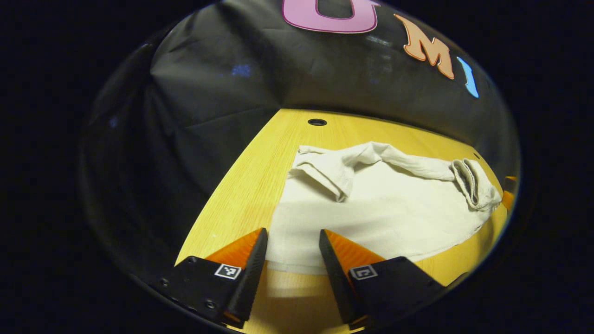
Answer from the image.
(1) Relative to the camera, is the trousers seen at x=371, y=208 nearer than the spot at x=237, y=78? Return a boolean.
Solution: True
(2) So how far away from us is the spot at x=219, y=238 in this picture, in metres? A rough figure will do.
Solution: 0.13 metres.
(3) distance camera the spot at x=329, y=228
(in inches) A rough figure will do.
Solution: 6 inches.
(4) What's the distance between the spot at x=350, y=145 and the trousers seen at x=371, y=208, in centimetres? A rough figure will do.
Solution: 18 centimetres.
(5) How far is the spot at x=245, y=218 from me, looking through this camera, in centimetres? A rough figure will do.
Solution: 16 centimetres.
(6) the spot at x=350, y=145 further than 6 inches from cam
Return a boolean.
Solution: True
